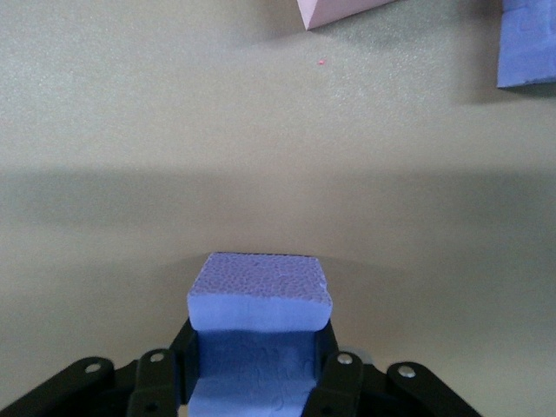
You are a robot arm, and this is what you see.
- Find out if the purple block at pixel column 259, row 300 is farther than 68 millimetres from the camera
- yes
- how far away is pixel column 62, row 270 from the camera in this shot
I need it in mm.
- Estimated at 187 millimetres.
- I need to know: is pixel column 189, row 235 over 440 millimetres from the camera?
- no
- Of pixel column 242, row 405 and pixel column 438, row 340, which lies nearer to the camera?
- Pixel column 242, row 405 is nearer the lens.
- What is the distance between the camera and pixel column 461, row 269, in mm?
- 198 millimetres.
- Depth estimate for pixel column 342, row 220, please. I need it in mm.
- About 187 millimetres.
